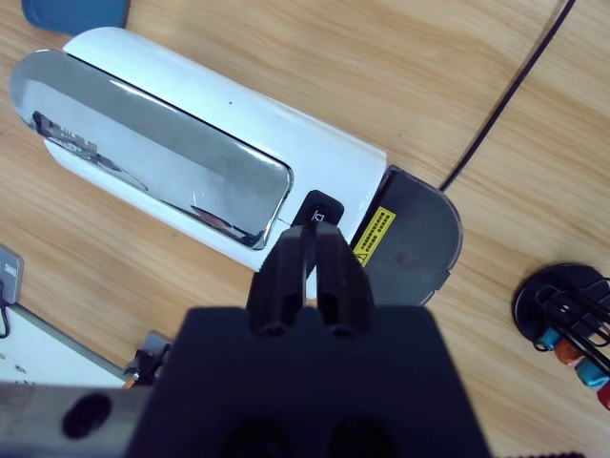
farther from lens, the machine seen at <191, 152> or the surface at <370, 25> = surface at <370, 25>
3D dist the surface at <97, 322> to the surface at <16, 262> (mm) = 169
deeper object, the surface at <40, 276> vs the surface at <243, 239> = surface at <40, 276>
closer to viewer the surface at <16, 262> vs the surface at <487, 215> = surface at <487, 215>
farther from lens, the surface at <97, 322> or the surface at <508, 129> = surface at <97, 322>
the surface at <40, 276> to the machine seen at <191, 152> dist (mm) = 523
